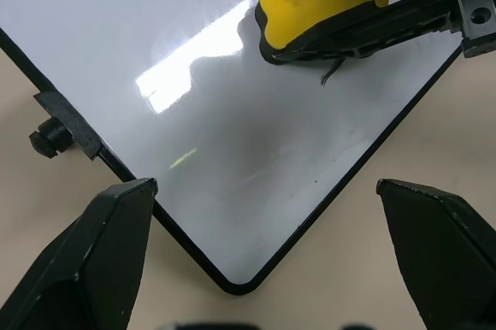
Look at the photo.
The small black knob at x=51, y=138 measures 14mm across.
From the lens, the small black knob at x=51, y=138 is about 129mm away.
